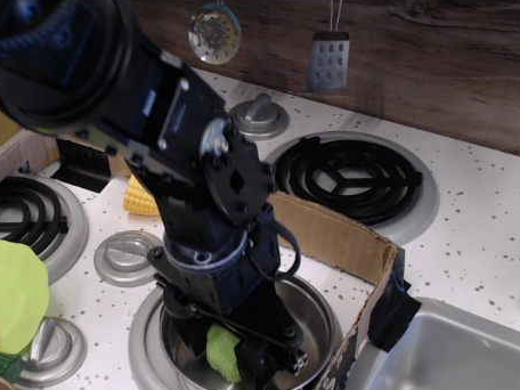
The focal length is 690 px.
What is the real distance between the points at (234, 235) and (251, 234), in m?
0.012
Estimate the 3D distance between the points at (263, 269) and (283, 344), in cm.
4.2
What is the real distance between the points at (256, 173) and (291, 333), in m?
0.083
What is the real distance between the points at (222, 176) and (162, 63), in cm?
5.4
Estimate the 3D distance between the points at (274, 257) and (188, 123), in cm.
12.1
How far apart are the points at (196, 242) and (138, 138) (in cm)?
7.9
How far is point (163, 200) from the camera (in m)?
0.297
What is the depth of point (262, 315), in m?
0.344
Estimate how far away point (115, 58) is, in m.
0.196
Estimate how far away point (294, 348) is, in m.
0.331
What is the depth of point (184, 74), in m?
0.242
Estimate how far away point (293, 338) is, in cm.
33.2
